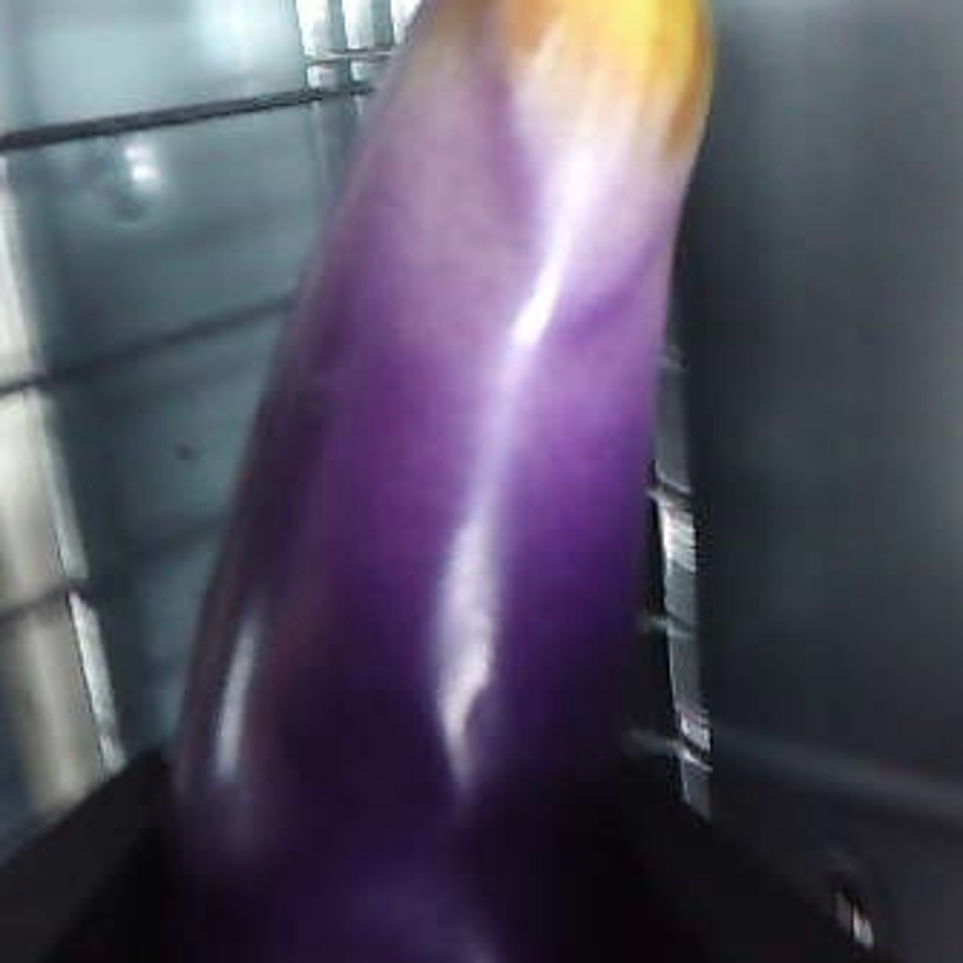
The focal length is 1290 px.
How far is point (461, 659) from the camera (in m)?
0.085
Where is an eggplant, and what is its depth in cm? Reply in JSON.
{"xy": [392, 763], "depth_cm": 8.5}
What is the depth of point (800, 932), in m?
0.086
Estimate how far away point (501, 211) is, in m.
0.088
